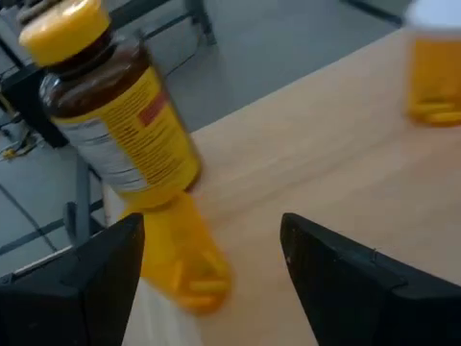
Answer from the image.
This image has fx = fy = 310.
In a per-half count of items, which half's total, right or left, does the white cap located at (452, 19) add to?
right
If the picture were mirrored top-to-bottom, would the big yellow bottle located at (109, 107) then sit nearer the bottom edge than the white cap located at (452, 19)?
no
Seen by the camera, which item is not farther right, the big yellow bottle located at (109, 107) or the white cap located at (452, 19)?
the big yellow bottle
If you scatter-plot the objects' pixel coordinates on matplotlib's default y-up axes without inverting them, which of the white cap located at (452, 19) or the big yellow bottle located at (109, 107) is plotted lower?
the white cap
Gripper yanks the big yellow bottle located at (109, 107) sideways, camera view: which way does it go, left or right?
right
